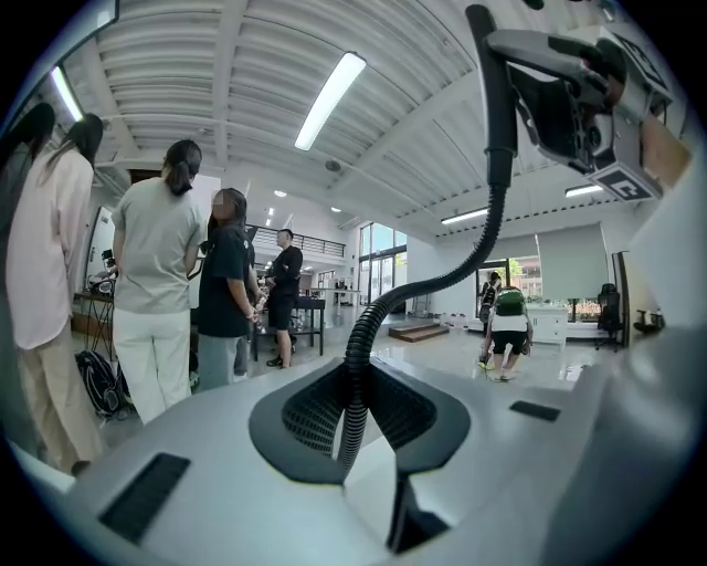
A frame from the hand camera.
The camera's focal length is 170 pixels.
How far into the scene is the spot at pixel (340, 158), counting from the camera (centimeters)?
207
Which has the lower depth value, the spot at pixel (485, 329) or the spot at pixel (468, 194)?
spot at pixel (468, 194)
how far away is the spot at pixel (387, 241) from the camera in this shot
(in centimeters)
512
Figure out whether the spot at pixel (359, 261) or the spot at pixel (434, 154) is nearer the camera.
spot at pixel (434, 154)
Estimate the distance that separates the spot at pixel (485, 329) and the spot at pixel (340, 158). (in centimeters)
464
Tell me how far into the scene the spot at pixel (323, 249) sits, measured from the camera. (in centimeters)
500
